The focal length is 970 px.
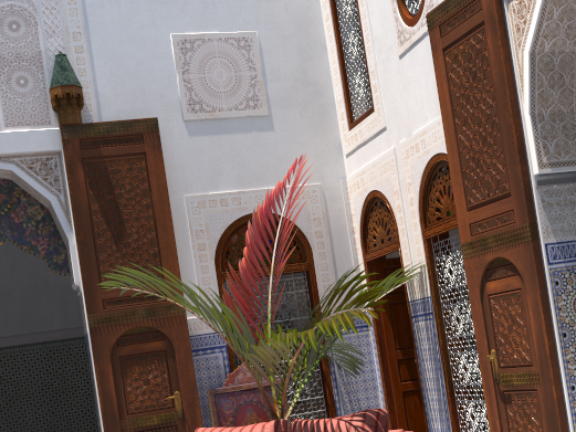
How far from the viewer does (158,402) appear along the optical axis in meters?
5.75

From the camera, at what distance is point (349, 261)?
6328 millimetres

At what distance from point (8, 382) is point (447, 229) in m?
4.72

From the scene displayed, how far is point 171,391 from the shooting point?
578 centimetres

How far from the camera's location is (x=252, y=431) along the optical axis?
4760mm

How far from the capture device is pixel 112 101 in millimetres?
6097

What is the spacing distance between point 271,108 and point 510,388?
273 centimetres

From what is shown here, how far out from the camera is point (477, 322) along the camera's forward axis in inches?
180

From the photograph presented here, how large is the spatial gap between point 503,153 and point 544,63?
413 millimetres

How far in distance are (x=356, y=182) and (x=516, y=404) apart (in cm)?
228

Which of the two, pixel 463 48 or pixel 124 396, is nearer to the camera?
pixel 463 48

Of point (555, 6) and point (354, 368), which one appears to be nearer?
point (555, 6)

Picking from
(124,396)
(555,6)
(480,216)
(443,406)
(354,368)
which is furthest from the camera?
(354,368)

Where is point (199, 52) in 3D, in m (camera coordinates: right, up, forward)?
(-0.55, 1.02, 6.30)

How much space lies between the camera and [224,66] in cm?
633

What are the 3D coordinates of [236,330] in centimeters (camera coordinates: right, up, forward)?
(-27, -60, 505)

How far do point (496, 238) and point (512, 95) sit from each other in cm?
64

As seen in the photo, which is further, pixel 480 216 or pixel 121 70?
pixel 121 70

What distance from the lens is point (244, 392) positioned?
5887 millimetres

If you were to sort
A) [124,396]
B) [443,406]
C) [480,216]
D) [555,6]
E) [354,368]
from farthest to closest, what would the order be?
[354,368] > [124,396] > [443,406] > [480,216] > [555,6]

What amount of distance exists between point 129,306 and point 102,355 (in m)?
0.33

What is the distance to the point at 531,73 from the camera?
164 inches

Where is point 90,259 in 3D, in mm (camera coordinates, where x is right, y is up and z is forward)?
(-1164, -261, 5805)
